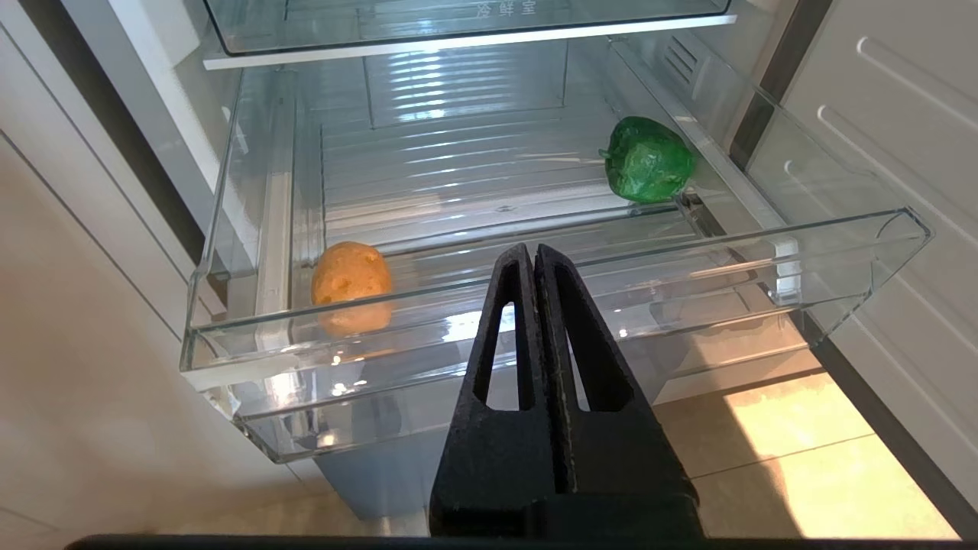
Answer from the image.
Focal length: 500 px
<question>For someone standing across from the camera and looking straight back at it, is the glossy green bell pepper @ (648,160) to the right or left of the rounded tan potato?</question>
<answer>left</answer>
<question>Suppose each object is pasted where the other one was. Is the rounded tan potato now to the left or right of the glossy green bell pepper @ (648,160)?</question>
<answer>right</answer>
<question>Sweeping upward from the bottom border of the picture, would the glossy green bell pepper @ (648,160) be reached after the rounded tan potato?</question>
<answer>yes</answer>
<question>With y measured downward from the top of the image, whose center has the lower y number, the rounded tan potato or the glossy green bell pepper @ (648,160)?</question>
<answer>the glossy green bell pepper</answer>
